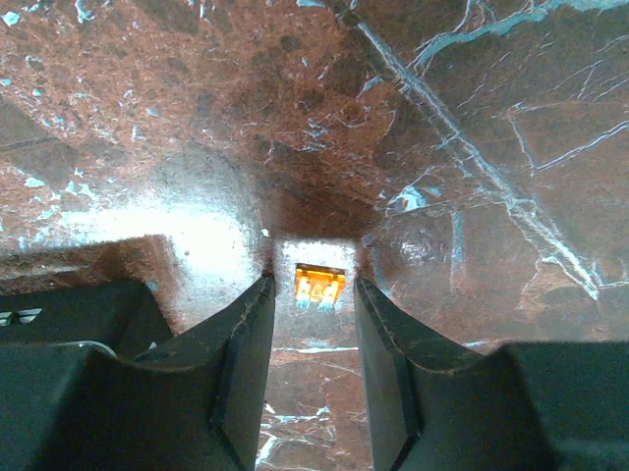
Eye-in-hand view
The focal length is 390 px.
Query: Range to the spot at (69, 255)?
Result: Roughly 14.3 cm.
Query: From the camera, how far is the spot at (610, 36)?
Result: Roughly 10.3 cm.
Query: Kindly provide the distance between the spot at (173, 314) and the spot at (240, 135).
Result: Roughly 8.3 cm.
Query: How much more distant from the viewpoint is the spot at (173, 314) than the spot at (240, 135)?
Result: Roughly 4.0 cm.
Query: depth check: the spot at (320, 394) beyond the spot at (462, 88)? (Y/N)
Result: Y.
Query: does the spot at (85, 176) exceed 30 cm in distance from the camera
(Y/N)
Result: N.
